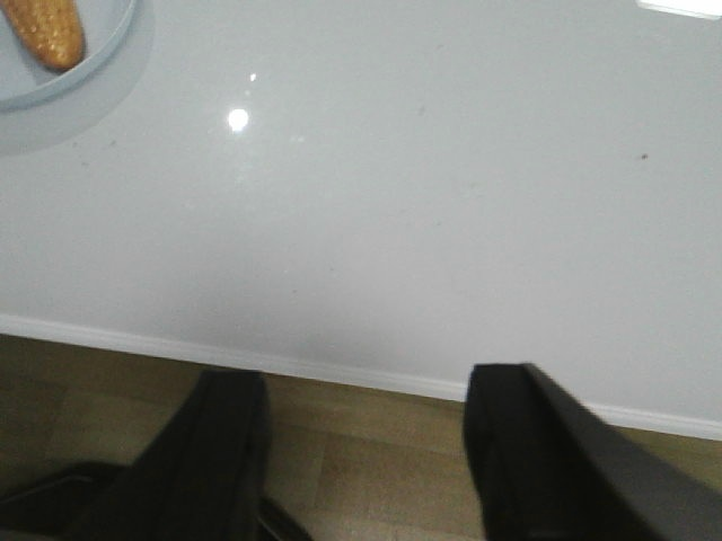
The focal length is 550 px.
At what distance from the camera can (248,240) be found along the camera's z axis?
13.35 inches

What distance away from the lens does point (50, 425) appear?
1.03m

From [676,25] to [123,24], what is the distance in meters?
0.39

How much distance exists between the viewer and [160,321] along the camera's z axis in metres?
0.32

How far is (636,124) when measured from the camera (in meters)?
0.38

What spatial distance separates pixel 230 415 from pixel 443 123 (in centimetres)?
31.4

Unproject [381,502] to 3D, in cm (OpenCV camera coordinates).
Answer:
(4.5, 45.0, 102.7)

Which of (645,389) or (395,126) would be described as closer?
(645,389)

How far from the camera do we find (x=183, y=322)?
0.32m

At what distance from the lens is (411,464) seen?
1.05 m

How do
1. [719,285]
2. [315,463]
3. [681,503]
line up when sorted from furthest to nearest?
[315,463] > [719,285] > [681,503]

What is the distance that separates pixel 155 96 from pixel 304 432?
0.81 m

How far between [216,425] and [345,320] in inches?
9.24

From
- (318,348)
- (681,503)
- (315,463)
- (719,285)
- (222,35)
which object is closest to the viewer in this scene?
(681,503)

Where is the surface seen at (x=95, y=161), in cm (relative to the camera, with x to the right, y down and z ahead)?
(-16.4, -6.0, 35.0)

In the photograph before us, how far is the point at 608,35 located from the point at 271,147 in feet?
0.85

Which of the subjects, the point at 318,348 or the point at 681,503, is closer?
the point at 681,503

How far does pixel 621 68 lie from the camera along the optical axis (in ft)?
1.30

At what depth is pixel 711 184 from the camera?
37.2cm

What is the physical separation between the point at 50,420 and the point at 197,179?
89.5 centimetres

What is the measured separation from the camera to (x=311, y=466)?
103.6cm

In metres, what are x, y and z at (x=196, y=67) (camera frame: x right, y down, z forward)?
(-0.108, -0.129, 0.378)

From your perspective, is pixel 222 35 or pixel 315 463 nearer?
pixel 222 35
